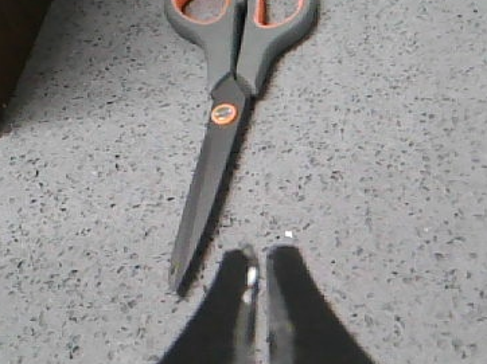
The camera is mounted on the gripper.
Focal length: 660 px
From the fingertips, the distance to the scissors at (x=236, y=85) comes to 7.1 inches.
